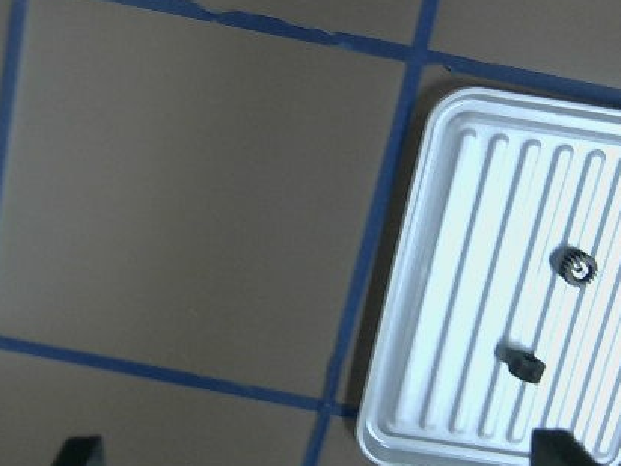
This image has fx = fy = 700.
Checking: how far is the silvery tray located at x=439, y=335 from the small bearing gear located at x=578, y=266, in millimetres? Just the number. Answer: 96
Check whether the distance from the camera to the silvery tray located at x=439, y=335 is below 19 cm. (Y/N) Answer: N
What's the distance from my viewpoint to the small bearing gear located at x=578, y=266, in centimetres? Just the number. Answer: 45.2
